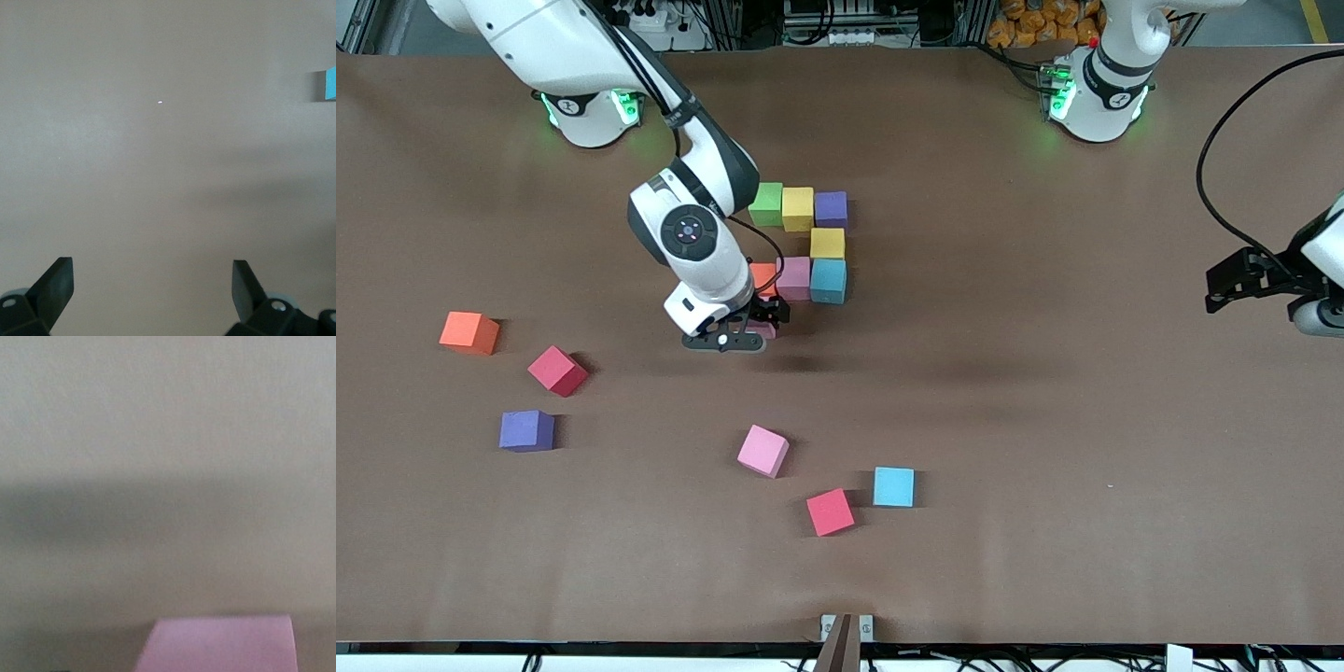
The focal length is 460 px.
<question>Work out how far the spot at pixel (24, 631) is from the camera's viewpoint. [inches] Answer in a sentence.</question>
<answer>Along the camera's viewing axis, the spot at pixel (24, 631) is 9.2 inches out.</answer>
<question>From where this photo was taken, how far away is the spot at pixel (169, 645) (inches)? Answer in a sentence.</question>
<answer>Relative to the camera, the spot at pixel (169, 645) sits at a depth of 7.5 inches.</answer>
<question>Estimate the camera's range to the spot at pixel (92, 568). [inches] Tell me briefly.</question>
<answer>The depth of the spot at pixel (92, 568) is 8.7 inches.</answer>
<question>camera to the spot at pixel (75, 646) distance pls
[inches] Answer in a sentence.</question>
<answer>The picture puts the spot at pixel (75, 646) at a depth of 9.0 inches.</answer>
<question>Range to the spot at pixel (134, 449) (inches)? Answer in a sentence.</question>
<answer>The distance from the camera to the spot at pixel (134, 449) comes out to 8.4 inches.</answer>
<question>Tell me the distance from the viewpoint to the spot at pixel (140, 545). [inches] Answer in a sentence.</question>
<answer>In camera coordinates, the spot at pixel (140, 545) has a depth of 8.5 inches.</answer>
